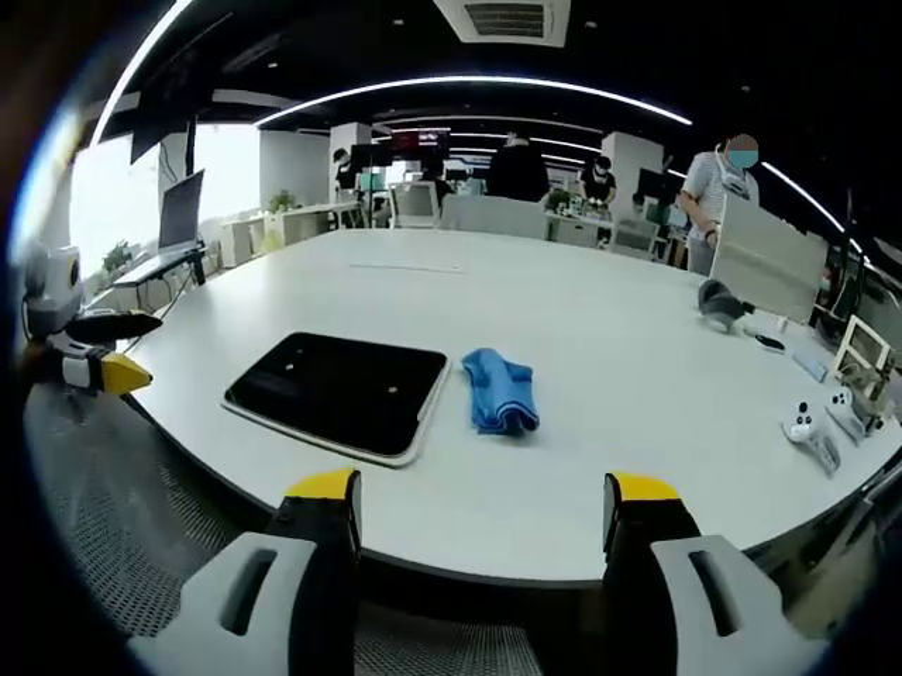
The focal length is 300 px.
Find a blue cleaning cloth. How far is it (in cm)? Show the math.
Location: (499, 383)
Edges: (471, 395), (530, 387)
Size in pixels = sqrt((530 - 471)**2 + (395 - 387)**2) = 60 px
Actual size ~ 5.5 cm
Depth = focal length * actual size / size in pixels = 300 * 5.5 / 60 = 27.5 cm
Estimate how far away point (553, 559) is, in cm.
14.4
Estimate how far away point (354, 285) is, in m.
0.56
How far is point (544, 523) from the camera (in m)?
0.17
